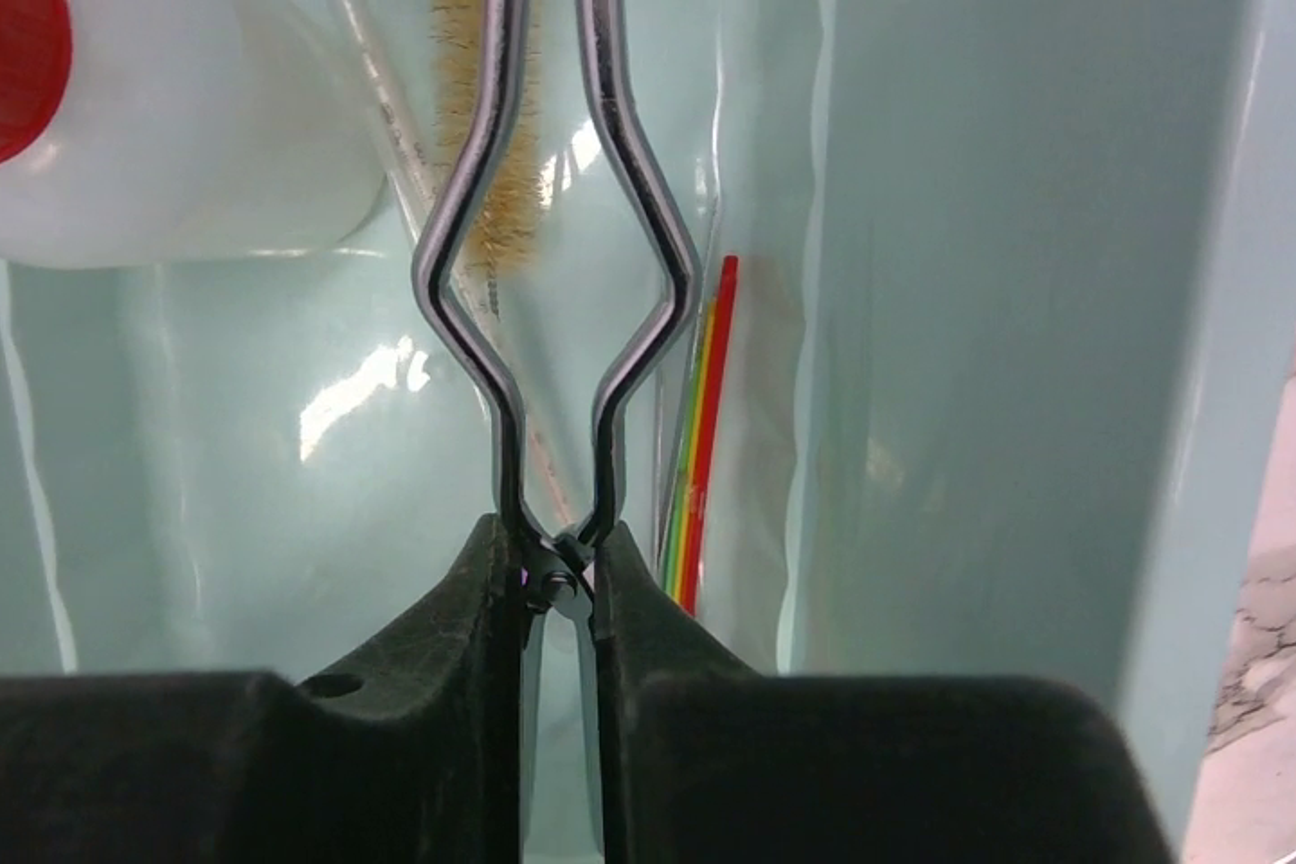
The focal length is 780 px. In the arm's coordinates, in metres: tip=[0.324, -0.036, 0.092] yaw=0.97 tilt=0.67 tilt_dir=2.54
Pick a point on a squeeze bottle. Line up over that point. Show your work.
Squeeze bottle: at (96, 162)
Where the gripper would land: (576, 448)
Gap right in the image ≈ -0.060 m
Gap up in the image ≈ 0.065 m
Image right, in the arm's axes = (cos(yaw), sin(yaw)) = (cos(0.97), sin(0.97)) = (0.565, 0.825)
Image up, in the arm's axes = (-sin(yaw), cos(yaw)) = (-0.825, 0.565)
Move = gap right × image right + gap up × image up = -0.060 × (0.565, 0.825) + 0.065 × (-0.825, 0.565) = (-0.088, -0.013) m
Goal = tip + move = (0.324, -0.036) + (-0.088, -0.013) = (0.236, -0.049) m
Distance to move = √((-0.088)² + (-0.013)²) = 0.089 m
Already lined up (within 0.02 m)? 0.089 ≥ 0.02, so no
